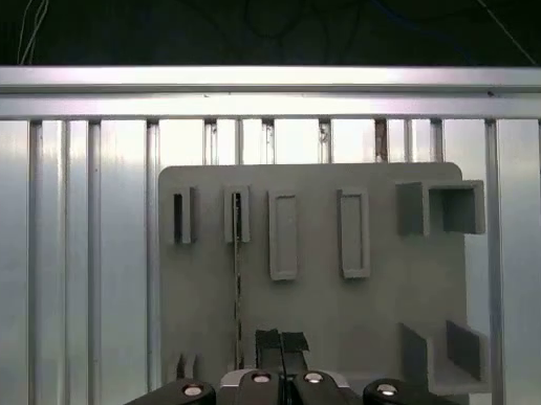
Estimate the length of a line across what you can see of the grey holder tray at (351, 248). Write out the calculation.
Actual size ≈ 20.6 cm
Edge pixels: (161, 283), (464, 278)
Apparent size = √((464 − 161)² + (283 − 278)²) = 303 px
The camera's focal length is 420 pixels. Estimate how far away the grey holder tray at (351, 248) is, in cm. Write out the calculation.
Depth = focal length × actual size / apparent size = 420 × 20.6 / 303 = 28.6 cm
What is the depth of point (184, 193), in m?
0.26
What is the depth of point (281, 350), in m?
0.15
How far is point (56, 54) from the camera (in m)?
1.11
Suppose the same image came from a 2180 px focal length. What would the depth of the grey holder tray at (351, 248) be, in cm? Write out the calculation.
Depth = focal length × actual size / apparent size = 2180 × 20.6 / 303 = 148.2 cm
